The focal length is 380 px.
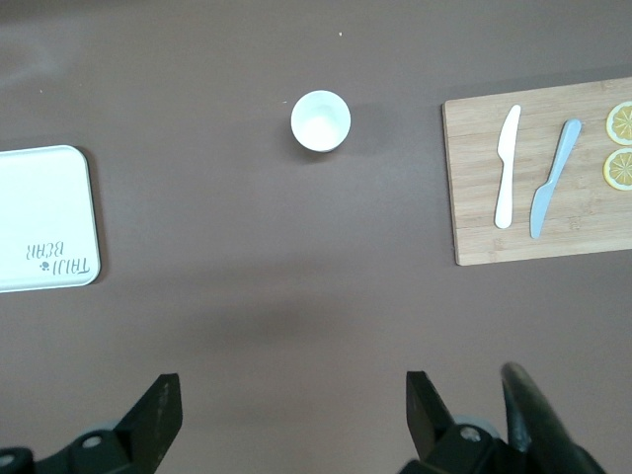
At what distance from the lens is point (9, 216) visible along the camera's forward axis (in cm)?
60.4

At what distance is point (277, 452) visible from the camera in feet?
1.98

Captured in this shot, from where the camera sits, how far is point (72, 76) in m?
0.58

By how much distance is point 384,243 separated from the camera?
1.871ft

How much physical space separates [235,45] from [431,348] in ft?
1.77

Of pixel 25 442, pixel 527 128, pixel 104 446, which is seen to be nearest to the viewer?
pixel 104 446

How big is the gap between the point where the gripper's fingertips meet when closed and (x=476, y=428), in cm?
8.1

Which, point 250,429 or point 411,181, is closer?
point 411,181

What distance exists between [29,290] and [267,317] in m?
0.39

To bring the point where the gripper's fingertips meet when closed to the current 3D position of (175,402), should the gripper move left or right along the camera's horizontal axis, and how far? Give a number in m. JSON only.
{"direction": "left", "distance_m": 0.044}

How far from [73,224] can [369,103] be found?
0.50 metres

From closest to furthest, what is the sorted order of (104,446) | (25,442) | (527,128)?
(104,446) → (527,128) → (25,442)

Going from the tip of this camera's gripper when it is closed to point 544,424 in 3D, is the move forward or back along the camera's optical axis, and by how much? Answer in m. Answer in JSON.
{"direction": "back", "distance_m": 0.067}

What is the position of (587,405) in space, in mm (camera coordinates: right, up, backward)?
(402, -250, -566)

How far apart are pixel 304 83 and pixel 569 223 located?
0.43m

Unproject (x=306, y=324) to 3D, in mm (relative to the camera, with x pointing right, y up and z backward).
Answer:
(-18, -132, -586)

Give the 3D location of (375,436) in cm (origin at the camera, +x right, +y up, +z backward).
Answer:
(8.9, -30.9, -59.1)

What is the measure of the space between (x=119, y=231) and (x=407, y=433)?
0.55 m

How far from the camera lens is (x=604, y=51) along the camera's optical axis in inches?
20.97

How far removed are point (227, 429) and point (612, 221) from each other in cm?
65.6

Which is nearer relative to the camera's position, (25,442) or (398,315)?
(398,315)

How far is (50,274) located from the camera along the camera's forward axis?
605 mm

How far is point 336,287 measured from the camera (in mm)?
579

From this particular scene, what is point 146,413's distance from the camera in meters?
0.12

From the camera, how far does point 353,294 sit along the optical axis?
578 mm

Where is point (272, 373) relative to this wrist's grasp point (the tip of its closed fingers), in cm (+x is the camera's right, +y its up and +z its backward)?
(-6.2, -15.1, -43.1)

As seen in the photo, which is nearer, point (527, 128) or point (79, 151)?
point (527, 128)
